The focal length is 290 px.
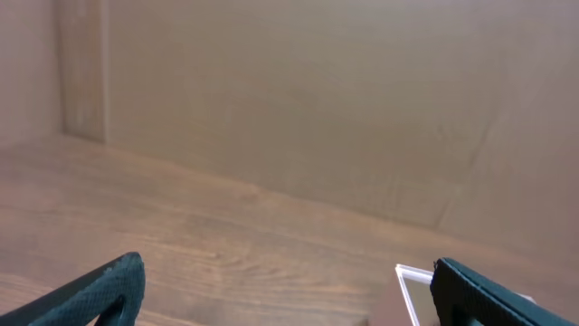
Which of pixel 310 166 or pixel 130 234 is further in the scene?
pixel 310 166

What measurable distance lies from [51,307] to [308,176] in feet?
2.039

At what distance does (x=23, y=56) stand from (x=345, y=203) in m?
0.714

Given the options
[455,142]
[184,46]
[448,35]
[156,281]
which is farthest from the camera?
[455,142]

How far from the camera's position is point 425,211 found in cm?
69.3

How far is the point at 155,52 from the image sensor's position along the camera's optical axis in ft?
1.927

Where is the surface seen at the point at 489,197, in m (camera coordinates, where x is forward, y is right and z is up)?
(0.668, 0.457, -0.078)

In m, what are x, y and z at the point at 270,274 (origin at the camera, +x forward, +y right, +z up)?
(0.454, -0.032, -0.171)

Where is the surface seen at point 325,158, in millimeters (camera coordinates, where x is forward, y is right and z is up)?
(654, 77, 13)

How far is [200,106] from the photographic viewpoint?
24.66 inches

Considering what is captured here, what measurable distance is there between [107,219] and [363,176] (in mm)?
504

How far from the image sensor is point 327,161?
0.657 metres

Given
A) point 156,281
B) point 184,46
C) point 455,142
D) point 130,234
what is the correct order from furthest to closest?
point 455,142
point 184,46
point 130,234
point 156,281

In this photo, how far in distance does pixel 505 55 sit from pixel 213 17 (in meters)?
0.552

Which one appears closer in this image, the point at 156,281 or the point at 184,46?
the point at 156,281

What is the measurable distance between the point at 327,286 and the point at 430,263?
250mm

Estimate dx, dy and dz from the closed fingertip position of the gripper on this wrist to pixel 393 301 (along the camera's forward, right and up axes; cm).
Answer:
(25.5, 12.5, -13.1)

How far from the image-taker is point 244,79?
595mm

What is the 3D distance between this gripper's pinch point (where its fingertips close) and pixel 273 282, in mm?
375

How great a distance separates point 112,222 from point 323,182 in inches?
16.60

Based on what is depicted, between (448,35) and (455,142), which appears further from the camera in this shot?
(455,142)

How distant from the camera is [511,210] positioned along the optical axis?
67.7cm

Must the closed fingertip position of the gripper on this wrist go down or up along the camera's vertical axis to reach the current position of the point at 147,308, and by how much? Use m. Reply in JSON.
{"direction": "down", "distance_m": 0.142}

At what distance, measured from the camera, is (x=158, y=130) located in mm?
657

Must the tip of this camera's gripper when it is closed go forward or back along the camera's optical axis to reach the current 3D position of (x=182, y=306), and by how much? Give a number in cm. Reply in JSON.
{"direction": "forward", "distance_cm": 27.4}

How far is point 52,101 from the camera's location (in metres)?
0.638

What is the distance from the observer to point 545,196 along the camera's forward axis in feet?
2.156
